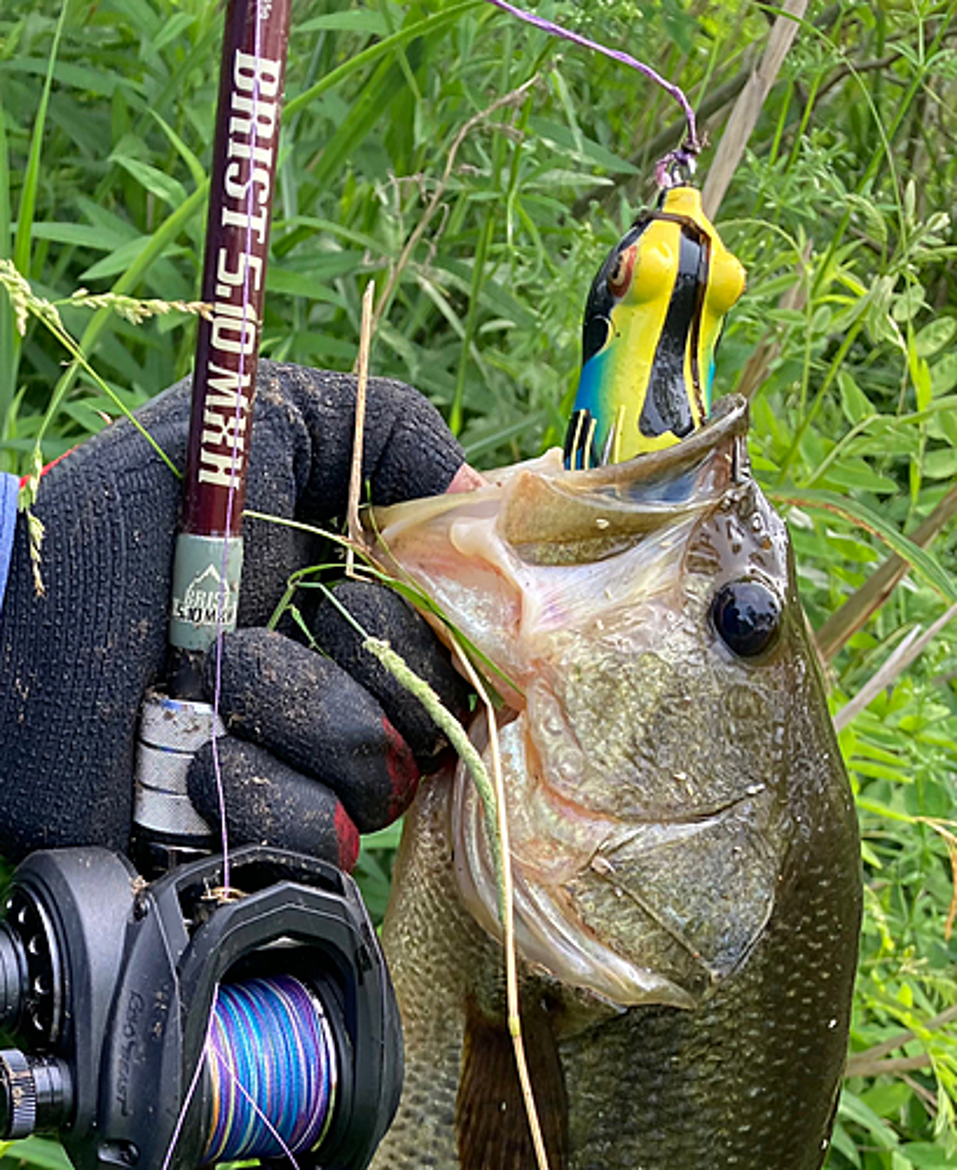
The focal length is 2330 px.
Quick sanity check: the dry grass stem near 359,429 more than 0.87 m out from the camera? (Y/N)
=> N
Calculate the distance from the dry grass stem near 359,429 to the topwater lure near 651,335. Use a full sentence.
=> The vector from the dry grass stem near 359,429 to the topwater lure near 651,335 has a length of 0.052 m.
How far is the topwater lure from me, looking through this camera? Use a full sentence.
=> Along the camera's viewing axis, the topwater lure is 0.394 m out.
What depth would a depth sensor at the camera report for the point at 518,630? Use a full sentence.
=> The estimated depth of the point at 518,630 from the camera is 0.394 m.
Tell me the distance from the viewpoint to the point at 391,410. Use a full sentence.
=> Measured from the camera, the point at 391,410 is 0.408 m away.
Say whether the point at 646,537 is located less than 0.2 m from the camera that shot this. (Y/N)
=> N
